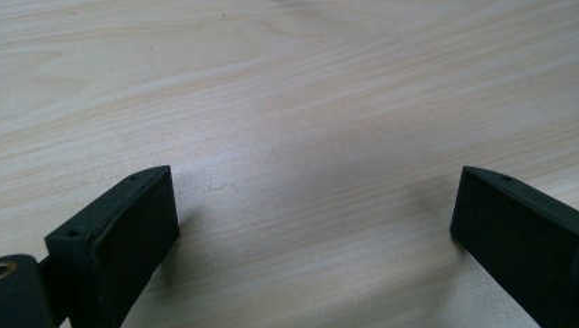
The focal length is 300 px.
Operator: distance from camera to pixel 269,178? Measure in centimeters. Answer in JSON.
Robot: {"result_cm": 11.5}
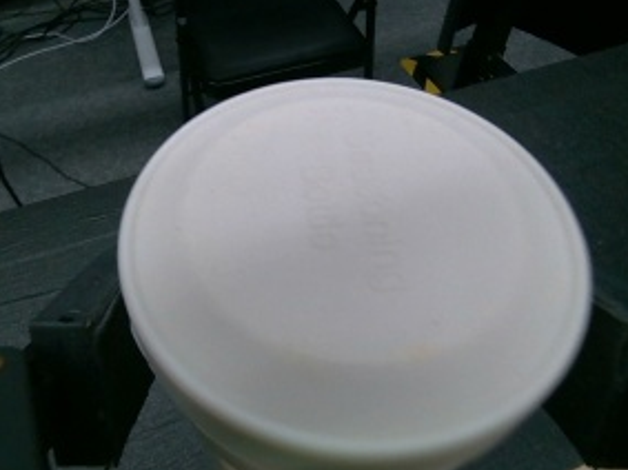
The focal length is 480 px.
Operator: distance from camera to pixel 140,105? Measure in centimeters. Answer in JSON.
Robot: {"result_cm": 176.5}
